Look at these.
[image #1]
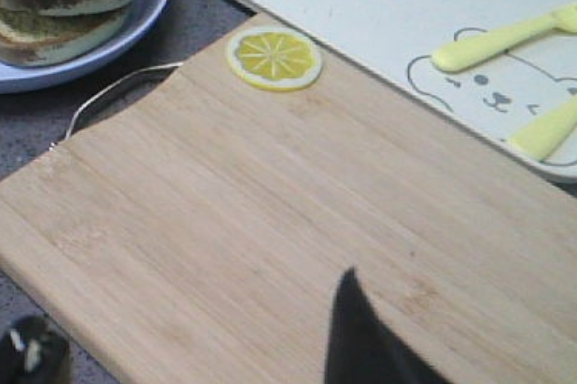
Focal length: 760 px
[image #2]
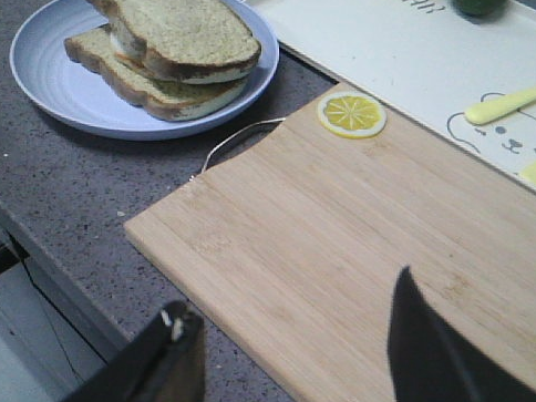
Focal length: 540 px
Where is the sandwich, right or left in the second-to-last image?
Left.

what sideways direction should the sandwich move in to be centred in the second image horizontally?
Right.

